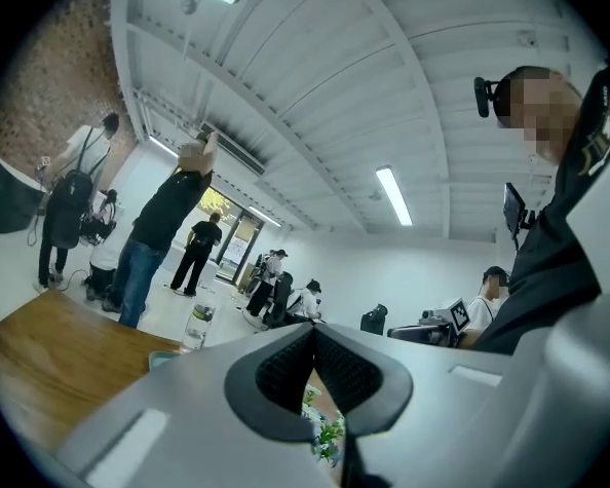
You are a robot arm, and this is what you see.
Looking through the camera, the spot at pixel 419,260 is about 8.2 feet away.
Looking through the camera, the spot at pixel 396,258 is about 9.3 feet away.
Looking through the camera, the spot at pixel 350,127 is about 5.2 feet away.
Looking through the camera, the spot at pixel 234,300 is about 11.8 feet away.
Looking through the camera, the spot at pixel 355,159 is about 6.6 feet away.
